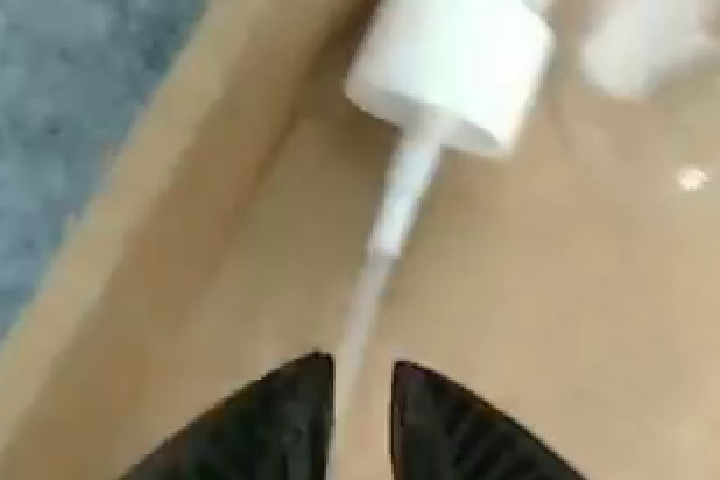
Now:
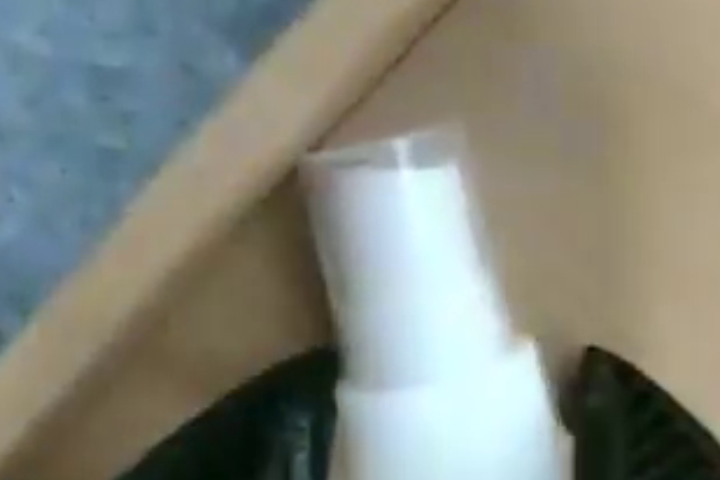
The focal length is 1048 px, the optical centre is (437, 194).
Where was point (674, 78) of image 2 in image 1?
[467, 178]
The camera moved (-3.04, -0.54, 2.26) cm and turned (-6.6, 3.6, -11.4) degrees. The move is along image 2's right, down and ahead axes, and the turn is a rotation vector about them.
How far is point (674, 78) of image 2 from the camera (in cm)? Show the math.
Same point in image 1: (467, 178)
Lens distortion: small
With the camera's turn undone = (467, 178) rotated by (6.6, -3.6, 11.4) degrees = (416, 57)
Parallax in x = 416 - 674 = -258 px
Pixels from centre = 416 - 437 = -21 px
Depth = (focal length × move right - pixels from centre × move ahead) / parallax = (1048 × (-3.04) - (-21) × 2.26) / (-258) = (-3185.92 - (-47.46)) / (-258) = -3138.46 / (-258) = 12.2 cm
